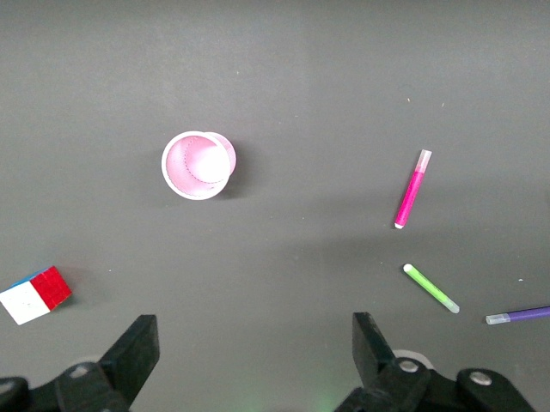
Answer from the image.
the point at (39, 276)–the colour cube at (36, 294) distance	3.1 centimetres
the colour cube at (36, 294) depth (from camera)	52.3 centimetres
the point at (46, 361) observed depth	62.3 centimetres
depth to the point at (39, 276)	54.0 centimetres
depth reading for the point at (425, 152)	52.6 centimetres
3D dist the point at (273, 142) to the point at (461, 93)	30.0 centimetres
the point at (461, 93) camera range	50.8 centimetres
